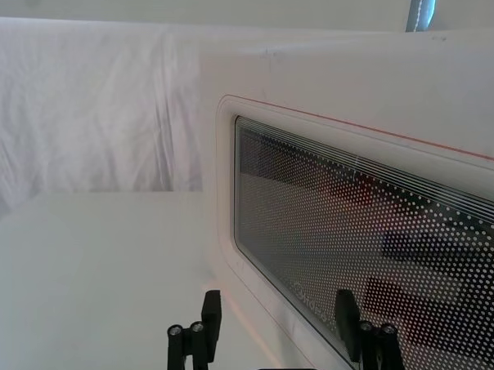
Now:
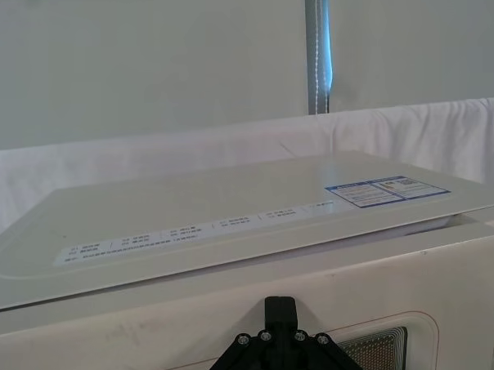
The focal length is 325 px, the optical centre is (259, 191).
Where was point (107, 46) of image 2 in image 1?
out of view
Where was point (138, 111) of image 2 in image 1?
[256, 23]
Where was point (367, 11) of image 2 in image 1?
out of view
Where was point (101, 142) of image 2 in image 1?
[244, 28]
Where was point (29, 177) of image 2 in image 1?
[191, 46]
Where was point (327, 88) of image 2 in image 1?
[426, 24]
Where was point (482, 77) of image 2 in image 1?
out of view
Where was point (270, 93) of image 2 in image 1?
[371, 22]
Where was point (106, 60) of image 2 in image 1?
out of view
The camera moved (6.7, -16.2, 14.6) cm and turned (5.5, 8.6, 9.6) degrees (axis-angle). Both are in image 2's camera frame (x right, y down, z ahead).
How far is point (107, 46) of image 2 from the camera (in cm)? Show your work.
Match in image 1: out of view, so can't triangulate
Depth ≈ 67.0 cm
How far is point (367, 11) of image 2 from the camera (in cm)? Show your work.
Match in image 1: out of view, so can't triangulate
Depth ≈ 78.6 cm
